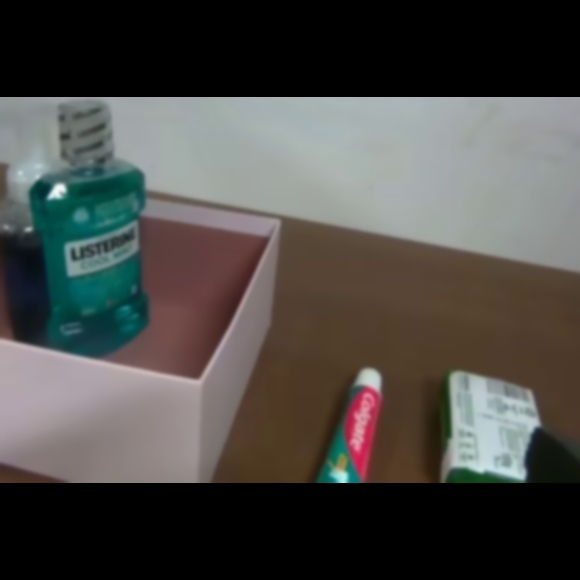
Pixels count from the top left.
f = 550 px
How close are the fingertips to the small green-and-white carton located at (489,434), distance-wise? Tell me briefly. About 0.265 metres straight-line.
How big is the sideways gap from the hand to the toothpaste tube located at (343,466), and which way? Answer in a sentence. It comes to 0.057 metres to the right.
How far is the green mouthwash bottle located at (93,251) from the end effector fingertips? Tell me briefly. Roughly 0.277 metres.
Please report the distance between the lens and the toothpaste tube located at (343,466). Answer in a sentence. Its depth is about 0.296 metres.
